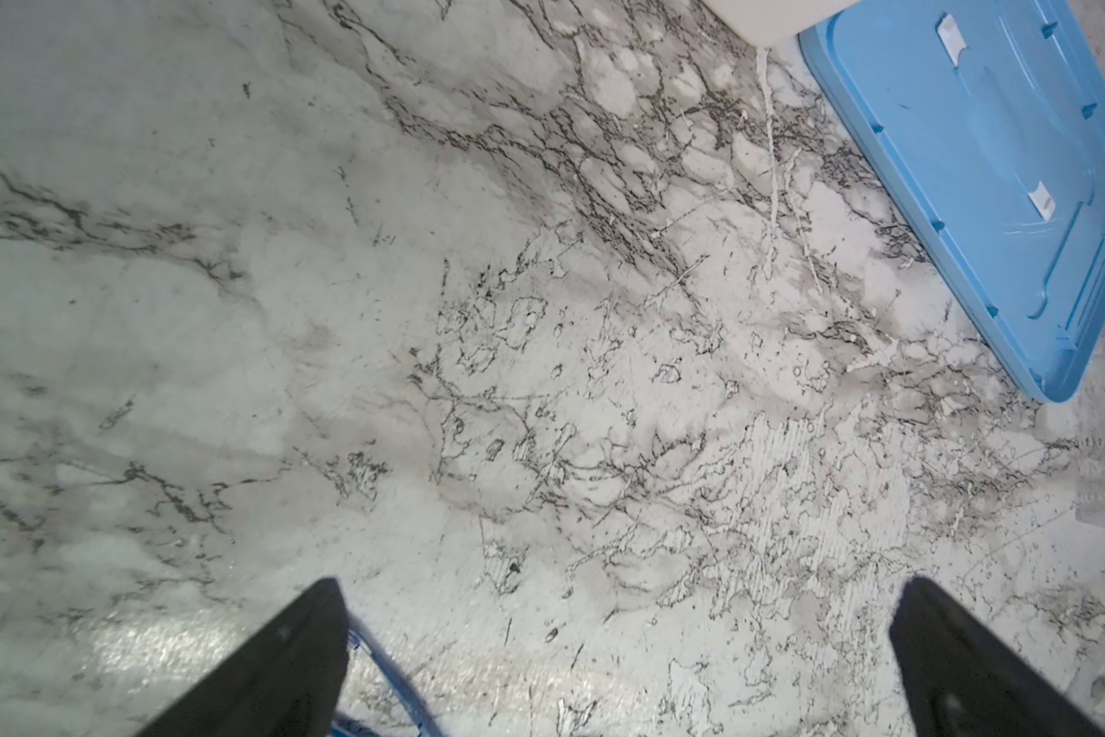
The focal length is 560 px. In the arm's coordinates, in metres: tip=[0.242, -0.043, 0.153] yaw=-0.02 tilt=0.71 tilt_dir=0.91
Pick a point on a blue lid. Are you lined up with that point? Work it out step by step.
Blue lid: pixel (992, 132)
Going straight down, the gripper lands at: (444, 457)
Offset right in the picture: about 0.373 m
Offset up in the picture: about 0.181 m
Picture right, in the arm's axes = (cos(yaw), sin(yaw)) = (cos(-0.02), sin(-0.02)) = (1.000, -0.020)
Picture up, in the arm's axes = (-sin(yaw), cos(yaw)) = (0.020, 1.000)
Move = offset right * picture right + offset up * picture up = 0.373 * (1.000, -0.020) + 0.181 * (0.020, 1.000) = (0.377, 0.174) m
Goal = tip + move = (0.242, -0.043) + (0.377, 0.174) = (0.619, 0.131) m
Length of the move = sqrt(0.377^2 + 0.174^2) = 0.415 m
Lined up (within 0.02 m)? 0.415 >= 0.02, so no
